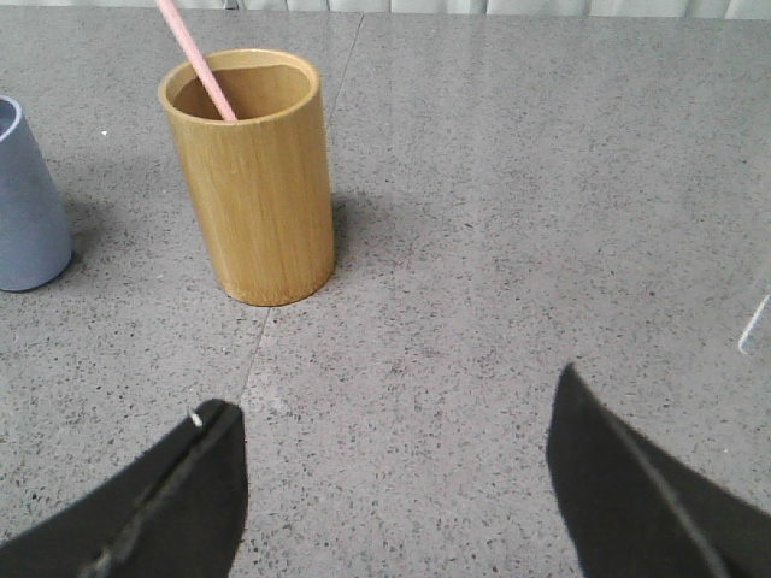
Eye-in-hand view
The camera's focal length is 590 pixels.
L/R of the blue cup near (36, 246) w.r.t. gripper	left
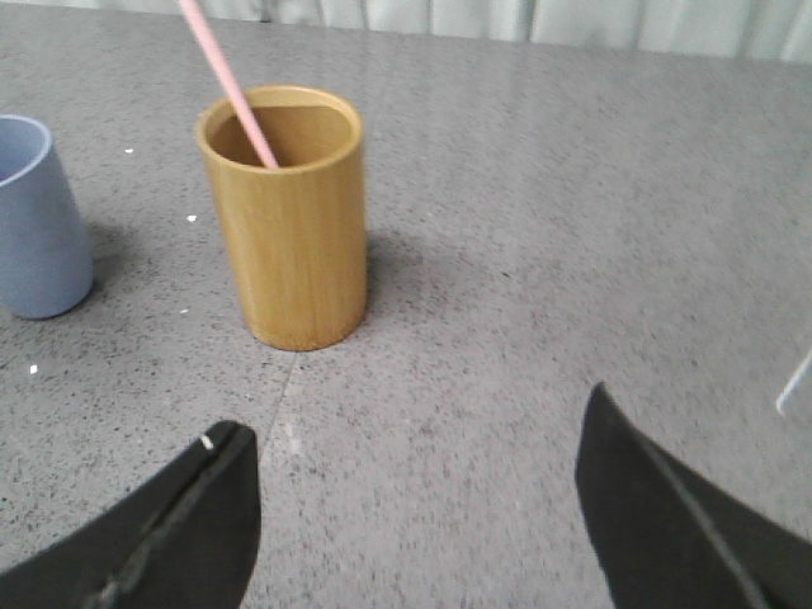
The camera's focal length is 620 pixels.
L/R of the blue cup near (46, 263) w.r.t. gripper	left
